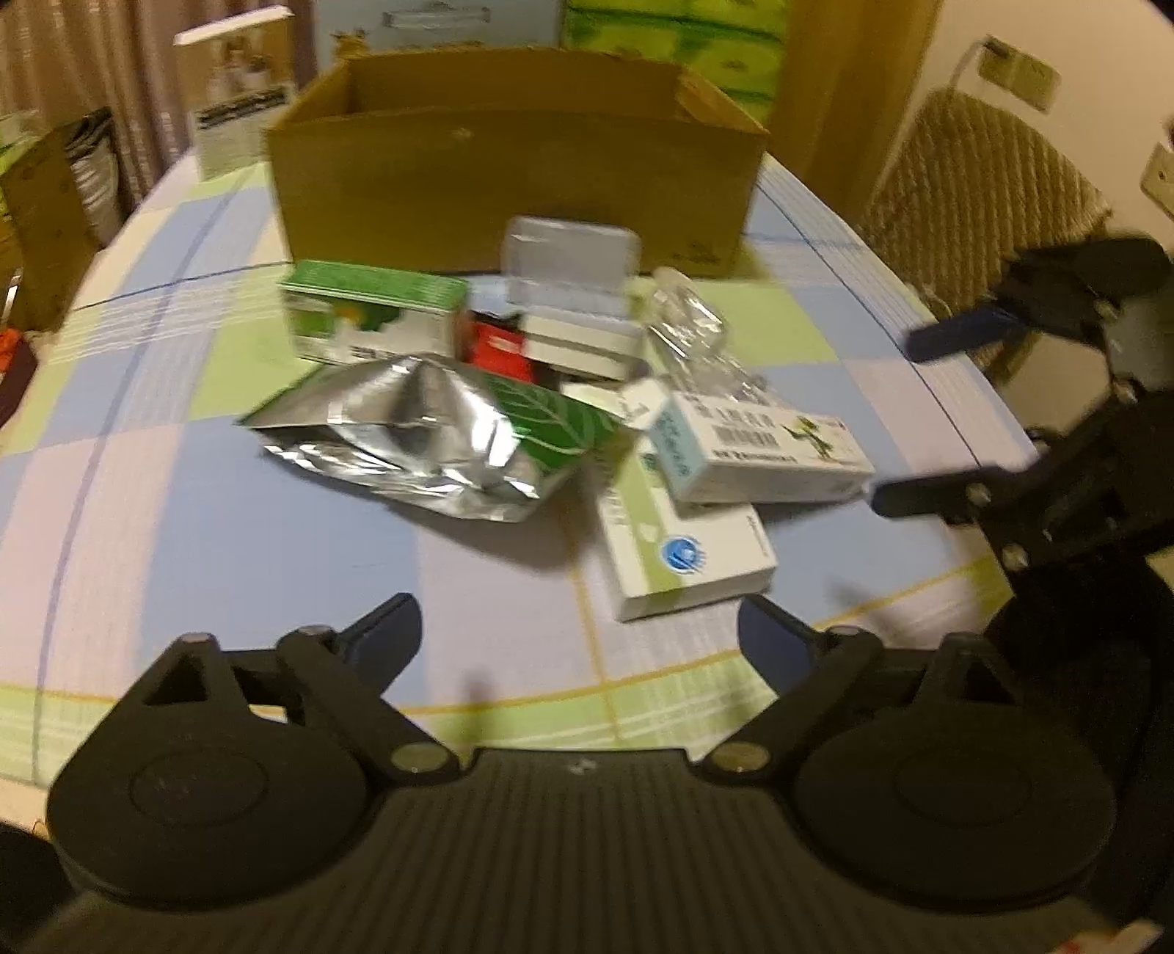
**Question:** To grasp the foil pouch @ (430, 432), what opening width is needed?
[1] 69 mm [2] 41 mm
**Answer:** 1

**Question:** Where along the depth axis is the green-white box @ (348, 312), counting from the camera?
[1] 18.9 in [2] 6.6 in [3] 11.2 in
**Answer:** 3

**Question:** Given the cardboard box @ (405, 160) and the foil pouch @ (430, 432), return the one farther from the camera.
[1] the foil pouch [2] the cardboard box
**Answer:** 2

